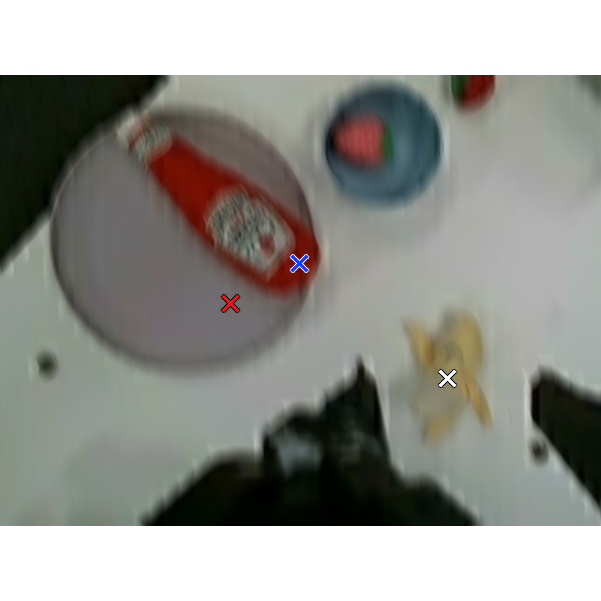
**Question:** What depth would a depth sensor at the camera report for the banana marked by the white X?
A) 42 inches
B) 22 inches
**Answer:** B

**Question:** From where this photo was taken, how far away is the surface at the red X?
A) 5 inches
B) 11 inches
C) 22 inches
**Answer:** C

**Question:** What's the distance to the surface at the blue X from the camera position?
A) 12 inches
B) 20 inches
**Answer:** B

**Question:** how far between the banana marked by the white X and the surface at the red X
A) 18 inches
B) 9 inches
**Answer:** B

